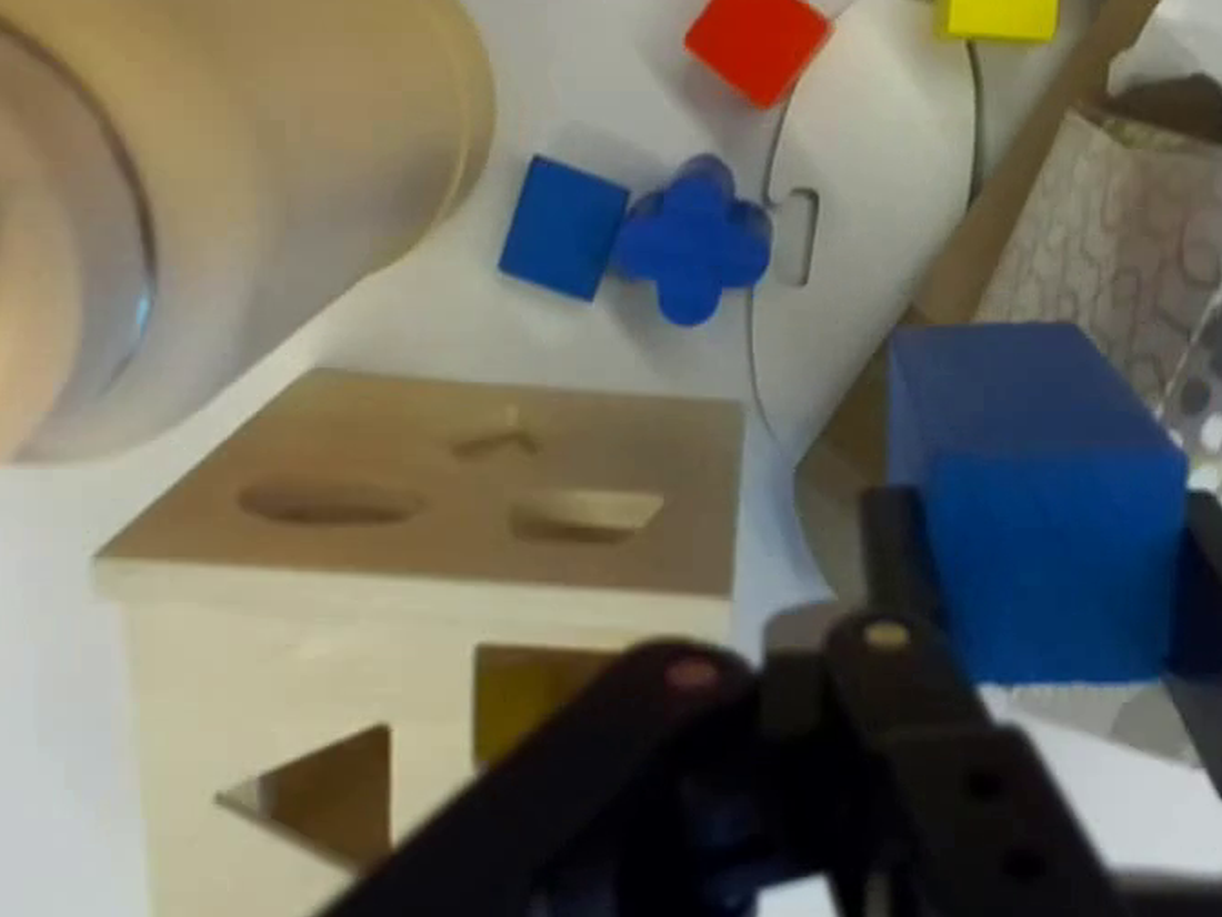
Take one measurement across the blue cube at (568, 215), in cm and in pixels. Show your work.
Actual size ~ 3.6 cm
Edges: (542, 288), (584, 172)
Size in the image = sqrt((584 - 542)**2 + (288 - 172)**2) = 123 px
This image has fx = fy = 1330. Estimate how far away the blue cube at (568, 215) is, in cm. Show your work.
Depth = focal length * actual size / size in the image = 1330 * 3.6 / 123 = 38.9 cm
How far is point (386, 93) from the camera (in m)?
0.294
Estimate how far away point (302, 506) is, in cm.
32.2
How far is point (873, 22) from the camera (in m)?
0.383
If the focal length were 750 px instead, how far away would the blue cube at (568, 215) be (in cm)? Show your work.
Depth = focal length * actual size / size in the image = 750 * 3.6 / 123 = 22.0 cm
